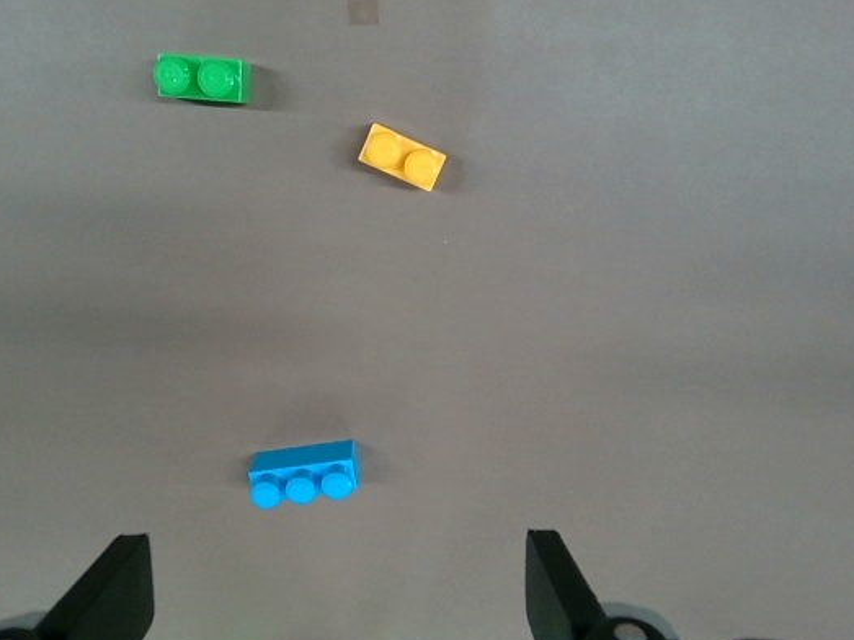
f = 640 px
Operator: I need the length of the blue brick at (296, 472). Answer in metres. Number only.
Robot: 0.093
Operator: Ranking the blue brick at (296, 472) and the yellow block at (389, 151) by distance from the camera, which comes out farther?
Robot: blue brick
